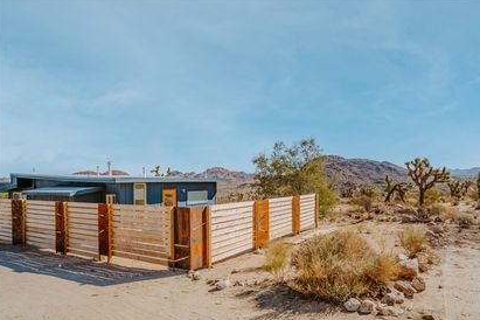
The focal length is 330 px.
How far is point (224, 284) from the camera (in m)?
6.613
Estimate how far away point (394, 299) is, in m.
5.465
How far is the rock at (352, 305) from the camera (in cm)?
520.3
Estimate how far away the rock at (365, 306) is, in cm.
515.6
